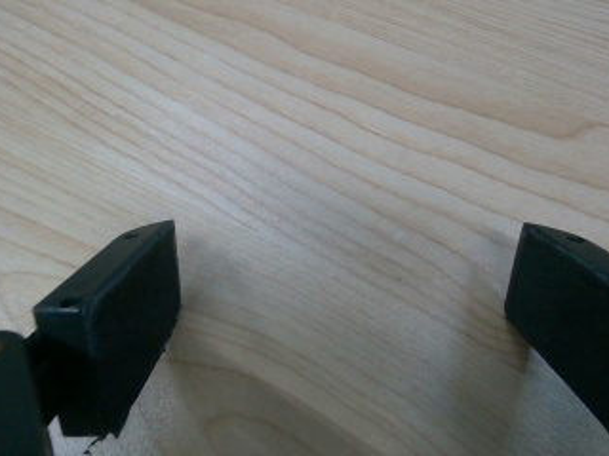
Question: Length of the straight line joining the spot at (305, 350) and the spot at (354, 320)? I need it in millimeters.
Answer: 14mm

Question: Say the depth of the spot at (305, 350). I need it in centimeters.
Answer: 10cm

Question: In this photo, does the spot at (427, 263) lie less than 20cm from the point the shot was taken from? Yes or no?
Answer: yes

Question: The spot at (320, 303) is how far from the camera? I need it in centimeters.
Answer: 10cm

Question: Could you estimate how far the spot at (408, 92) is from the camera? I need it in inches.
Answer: 5in

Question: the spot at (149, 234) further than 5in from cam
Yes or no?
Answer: no

